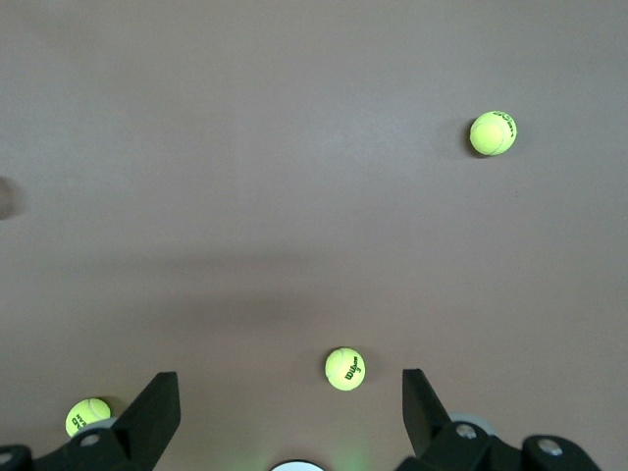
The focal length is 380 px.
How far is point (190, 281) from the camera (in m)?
0.66
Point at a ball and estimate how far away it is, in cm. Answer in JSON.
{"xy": [494, 130], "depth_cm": 56.8}
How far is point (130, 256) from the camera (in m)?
0.66
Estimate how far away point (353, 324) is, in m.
0.67
